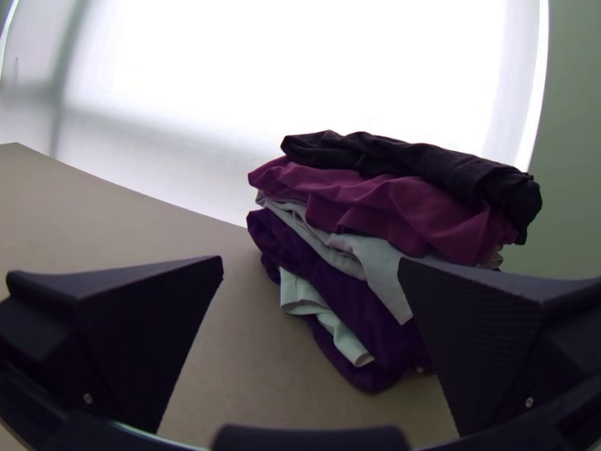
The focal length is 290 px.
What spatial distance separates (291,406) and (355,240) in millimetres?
160

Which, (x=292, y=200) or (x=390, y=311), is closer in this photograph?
(x=390, y=311)

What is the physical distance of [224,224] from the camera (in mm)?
557

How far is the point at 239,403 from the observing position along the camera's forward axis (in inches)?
7.78

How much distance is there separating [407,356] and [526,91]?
75.2cm

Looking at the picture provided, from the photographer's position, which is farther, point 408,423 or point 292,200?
point 292,200

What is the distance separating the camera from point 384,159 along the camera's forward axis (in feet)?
0.954

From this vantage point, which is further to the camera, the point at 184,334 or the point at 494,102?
the point at 494,102

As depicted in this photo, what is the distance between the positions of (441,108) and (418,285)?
2.032 ft

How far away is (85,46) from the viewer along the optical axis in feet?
1.719

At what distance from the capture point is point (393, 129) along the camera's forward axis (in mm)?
586

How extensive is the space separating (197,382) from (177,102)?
1.952 ft

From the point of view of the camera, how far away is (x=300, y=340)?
0.983ft

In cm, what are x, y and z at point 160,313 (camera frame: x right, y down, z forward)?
(-3.8, 2.5, 6.8)

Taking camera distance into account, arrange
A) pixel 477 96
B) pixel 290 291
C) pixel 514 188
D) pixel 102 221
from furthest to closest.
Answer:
pixel 477 96
pixel 102 221
pixel 290 291
pixel 514 188

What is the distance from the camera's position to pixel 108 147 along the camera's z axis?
0.617m

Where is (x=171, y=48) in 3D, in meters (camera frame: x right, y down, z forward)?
(-0.316, -0.411, 0.537)

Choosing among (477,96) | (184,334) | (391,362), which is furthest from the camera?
(477,96)

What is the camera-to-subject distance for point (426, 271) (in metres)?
0.087

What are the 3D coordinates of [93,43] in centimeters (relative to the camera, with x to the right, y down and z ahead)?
(-59.6, -48.2, 52.3)

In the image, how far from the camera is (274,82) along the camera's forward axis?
56.2 centimetres

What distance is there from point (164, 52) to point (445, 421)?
83.3 centimetres

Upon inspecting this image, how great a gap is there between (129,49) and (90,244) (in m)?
0.537
